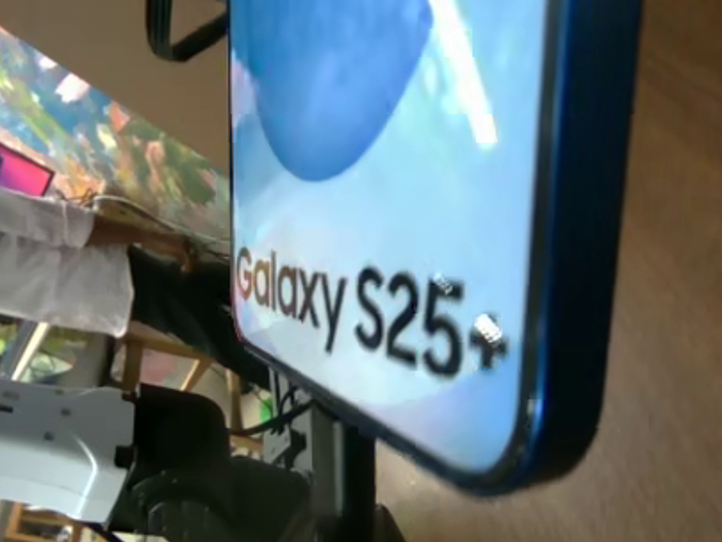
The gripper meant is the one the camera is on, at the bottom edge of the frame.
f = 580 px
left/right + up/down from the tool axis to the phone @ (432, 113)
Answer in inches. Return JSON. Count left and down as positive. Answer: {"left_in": -0.3, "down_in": -2.6}
